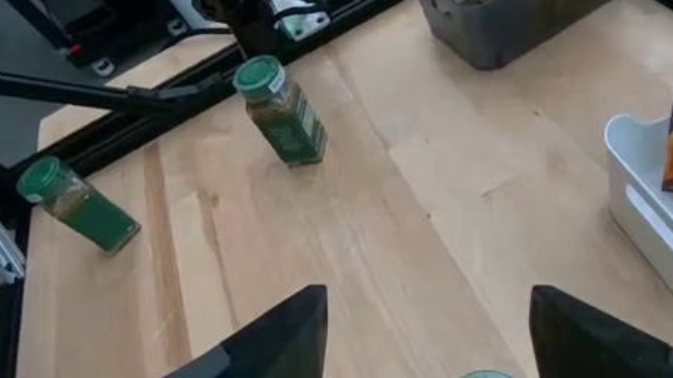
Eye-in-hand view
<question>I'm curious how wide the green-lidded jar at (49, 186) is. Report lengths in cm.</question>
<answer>4.3 cm.</answer>
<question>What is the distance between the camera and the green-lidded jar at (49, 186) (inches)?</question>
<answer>16.9 in.</answer>
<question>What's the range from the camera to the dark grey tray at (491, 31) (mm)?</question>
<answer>438 mm.</answer>
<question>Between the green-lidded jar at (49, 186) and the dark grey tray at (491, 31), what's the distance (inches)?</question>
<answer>16.7 in.</answer>
